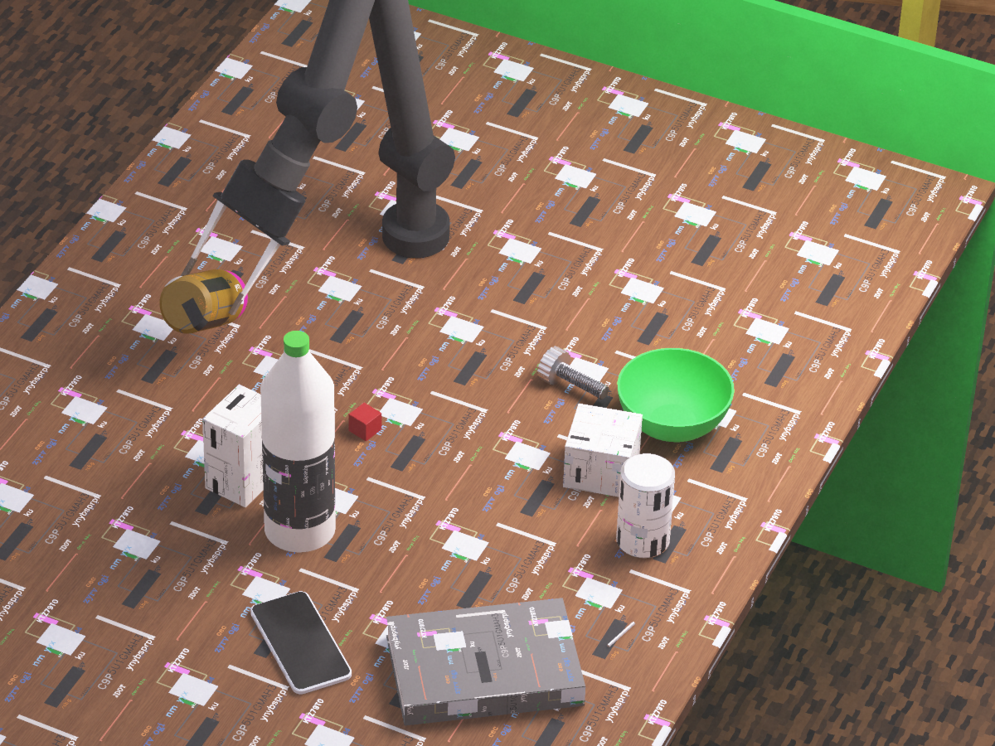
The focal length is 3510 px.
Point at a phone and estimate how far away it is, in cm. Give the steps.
Location: (301, 642)
Opposite edges: (274, 657), (327, 627)
Apparent span = √((327 - 274)² + (657 - 627)²) = 61 px
True span ≈ 7.6 cm
Distance from the camera = focal length · true span / apparent span = 3510 · 7.6 / 61 = 437.3 cm
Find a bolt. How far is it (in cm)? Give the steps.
Location: (561, 369)
Opposite edges: (541, 359), (608, 392)
Apparent span = √((608 - 541)² + (392 - 359)²) = 75 px
True span ≈ 9.8 cm
Distance from the camera = focal length · true span / apparent span = 3510 · 9.8 / 75 = 458.6 cm
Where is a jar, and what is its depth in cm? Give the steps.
Location: (201, 300)
Opposite edges: (197, 273), (210, 328)
Apparent span = √((210 - 197)² + (328 - 273)²) = 57 px
True span ≈ 7.2 cm
Distance from the camera = focal length · true span / apparent span = 3510 · 7.2 / 57 = 443.4 cm
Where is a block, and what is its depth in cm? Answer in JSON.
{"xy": [365, 422], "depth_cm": 444.1}
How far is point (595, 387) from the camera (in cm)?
449.9
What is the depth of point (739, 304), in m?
4.674
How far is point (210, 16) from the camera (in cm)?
648.3
